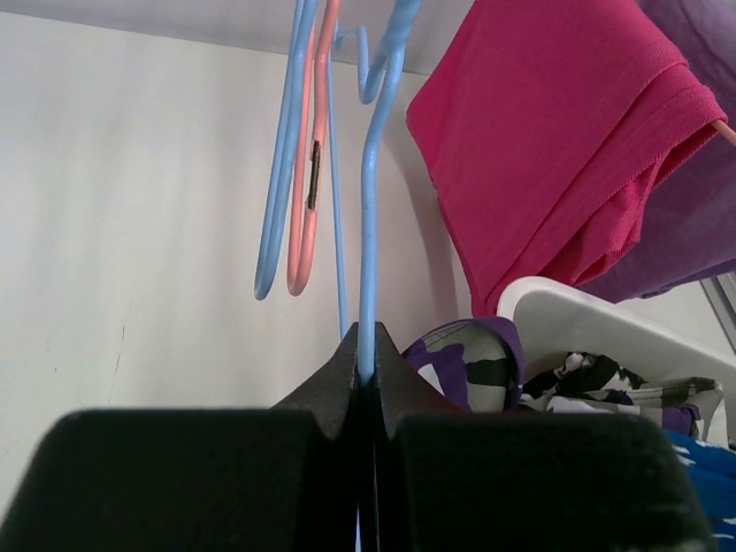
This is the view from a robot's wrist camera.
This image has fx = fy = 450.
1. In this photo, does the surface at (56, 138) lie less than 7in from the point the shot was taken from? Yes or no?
no
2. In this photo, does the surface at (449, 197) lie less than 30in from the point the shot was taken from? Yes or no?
yes
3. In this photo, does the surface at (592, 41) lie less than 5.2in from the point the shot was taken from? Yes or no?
no
